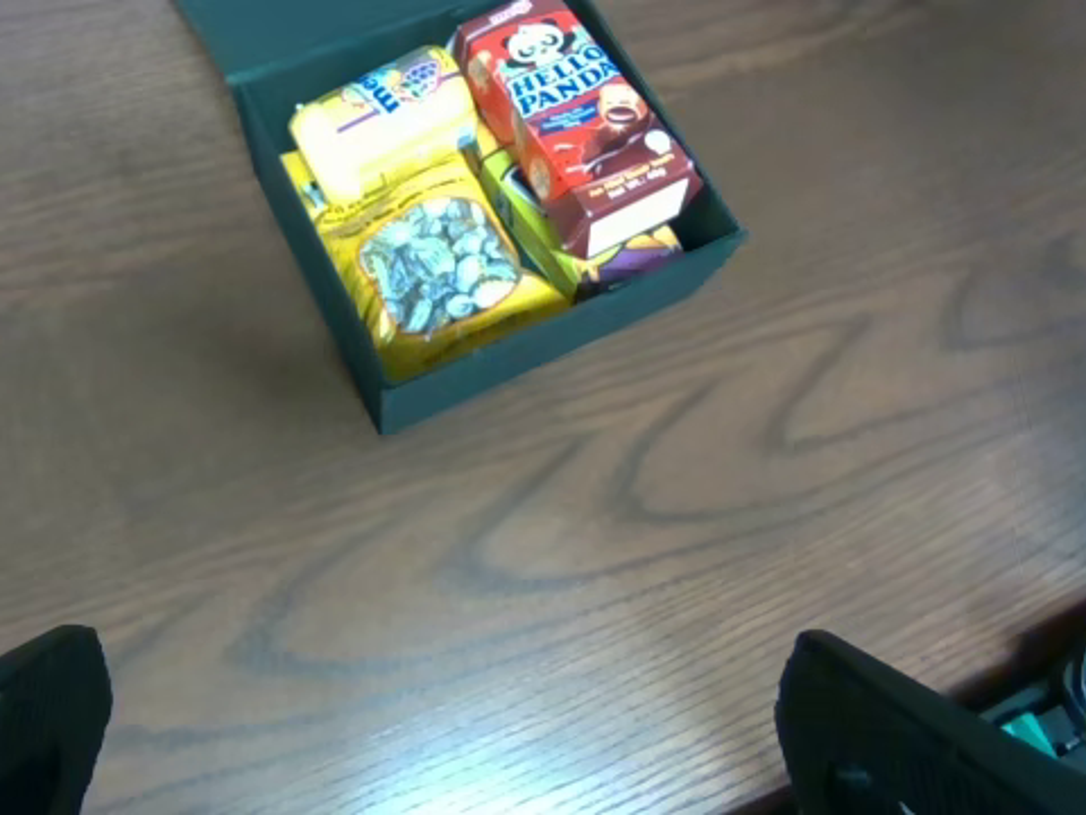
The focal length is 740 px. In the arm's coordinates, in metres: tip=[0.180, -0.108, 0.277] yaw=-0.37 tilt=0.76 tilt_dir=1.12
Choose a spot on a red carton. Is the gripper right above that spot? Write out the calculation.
Red carton: pixel (609, 170)
Where the gripper would land: (388, 646)
Offset right in the image ≈ 0.095 m
Offset up in the image ≈ 0.216 m
Image right, in the arm's axes = (cos(yaw), sin(yaw)) = (cos(-0.37), sin(-0.37)) = (0.932, -0.362)
Image up, in the arm's axes = (-sin(yaw), cos(yaw)) = (0.362, 0.932)
Move = offset right × image right + offset up × image up = 0.095 × (0.932, -0.362) + 0.216 × (0.362, 0.932) = (0.167, 0.167) m
Goal = tip + move = (0.180, -0.108) + (0.167, 0.167) = (0.347, 0.059) m
Distance to move = √(0.167² + 0.167²) = 0.236 m
Lined up (within 0.02 m)? 0.236 ≥ 0.02, so no
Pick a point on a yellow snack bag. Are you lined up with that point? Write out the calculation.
Yellow snack bag: pixel (444, 293)
Where the gripper would land: (388, 646)
Offset right in the image ≈ 0.023 m
Offset up in the image ≈ 0.179 m
Image right, in the arm's axes = (cos(yaw), sin(yaw)) = (cos(-0.37), sin(-0.37)) = (0.932, -0.362)
Image up, in the arm's axes = (-sin(yaw), cos(yaw)) = (0.362, 0.932)
Move = offset right × image right + offset up × image up = 0.023 × (0.932, -0.362) + 0.179 × (0.362, 0.932) = (0.086, 0.159) m
Goal = tip + move = (0.180, -0.108) + (0.086, 0.159) = (0.266, 0.051) m
Distance to move = √(0.086² + 0.159²) = 0.181 m
Lined up (within 0.02 m)? 0.181 ≥ 0.02, so no
